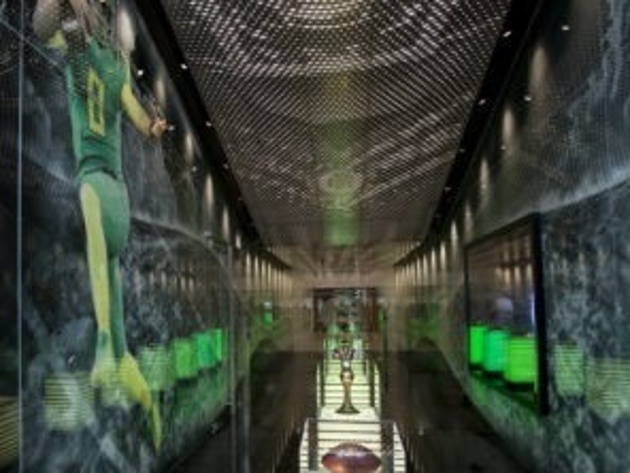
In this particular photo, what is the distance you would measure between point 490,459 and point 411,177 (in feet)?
16.3

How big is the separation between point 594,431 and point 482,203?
13.7 ft

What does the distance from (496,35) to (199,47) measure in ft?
9.04

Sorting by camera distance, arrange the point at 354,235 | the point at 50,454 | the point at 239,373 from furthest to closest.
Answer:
1. the point at 354,235
2. the point at 239,373
3. the point at 50,454

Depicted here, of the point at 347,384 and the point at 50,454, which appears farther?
the point at 347,384

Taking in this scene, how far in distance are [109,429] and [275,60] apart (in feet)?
12.3

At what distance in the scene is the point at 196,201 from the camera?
21.2 feet

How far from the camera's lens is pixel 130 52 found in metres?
4.22

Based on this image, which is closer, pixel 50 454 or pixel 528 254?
pixel 50 454

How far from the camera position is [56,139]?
9.16 feet

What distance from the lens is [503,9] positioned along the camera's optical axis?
16.1ft

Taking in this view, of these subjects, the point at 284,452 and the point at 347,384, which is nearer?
the point at 284,452

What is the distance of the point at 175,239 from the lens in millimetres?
5269

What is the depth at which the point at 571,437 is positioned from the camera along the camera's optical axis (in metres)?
4.02

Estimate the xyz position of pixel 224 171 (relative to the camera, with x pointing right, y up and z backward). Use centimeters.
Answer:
(-150, 101, -825)

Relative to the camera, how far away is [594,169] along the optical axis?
151 inches

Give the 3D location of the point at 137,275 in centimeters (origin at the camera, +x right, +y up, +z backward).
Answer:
(-144, -31, -396)

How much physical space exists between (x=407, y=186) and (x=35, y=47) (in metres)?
7.59

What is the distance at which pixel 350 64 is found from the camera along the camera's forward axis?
5.39 m

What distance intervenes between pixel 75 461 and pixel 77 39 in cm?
258

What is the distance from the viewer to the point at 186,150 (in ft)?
19.7

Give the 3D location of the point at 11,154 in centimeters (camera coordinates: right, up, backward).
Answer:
(-145, 39, -232)

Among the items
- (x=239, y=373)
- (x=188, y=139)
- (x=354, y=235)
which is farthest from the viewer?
(x=354, y=235)
